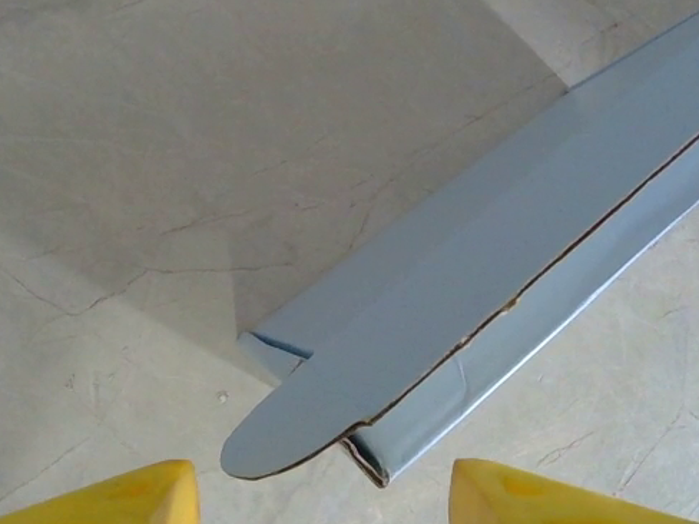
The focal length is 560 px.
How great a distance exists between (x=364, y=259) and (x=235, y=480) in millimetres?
106

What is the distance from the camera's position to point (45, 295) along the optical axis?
217mm

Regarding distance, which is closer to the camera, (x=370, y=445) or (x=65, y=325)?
(x=370, y=445)

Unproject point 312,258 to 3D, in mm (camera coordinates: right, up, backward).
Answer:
(-16, 1, -245)

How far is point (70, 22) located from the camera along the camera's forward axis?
230 mm

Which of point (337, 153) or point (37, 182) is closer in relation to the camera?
point (37, 182)

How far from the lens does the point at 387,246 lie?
24.0cm

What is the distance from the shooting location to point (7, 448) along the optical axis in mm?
207

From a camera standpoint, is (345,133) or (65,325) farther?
(345,133)

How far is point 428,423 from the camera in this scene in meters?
0.11

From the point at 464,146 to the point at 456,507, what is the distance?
0.20 meters

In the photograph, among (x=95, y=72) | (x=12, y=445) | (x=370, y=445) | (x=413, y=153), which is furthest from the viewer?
(x=413, y=153)

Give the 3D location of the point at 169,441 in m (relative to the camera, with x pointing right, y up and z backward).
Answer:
(-0.073, -0.073, -0.223)

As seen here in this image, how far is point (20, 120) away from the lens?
221 millimetres

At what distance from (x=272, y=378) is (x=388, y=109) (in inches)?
5.20

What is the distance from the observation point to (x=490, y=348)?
0.12 m

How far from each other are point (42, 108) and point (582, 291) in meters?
0.21

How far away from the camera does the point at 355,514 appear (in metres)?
0.24

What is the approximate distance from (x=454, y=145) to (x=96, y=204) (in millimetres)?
162

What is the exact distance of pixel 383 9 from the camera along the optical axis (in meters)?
0.27

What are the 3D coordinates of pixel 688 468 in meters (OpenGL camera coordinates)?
(0.167, -0.103, -0.282)

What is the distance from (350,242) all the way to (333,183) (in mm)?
27

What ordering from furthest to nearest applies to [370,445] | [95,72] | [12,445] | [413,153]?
[413,153]
[95,72]
[12,445]
[370,445]
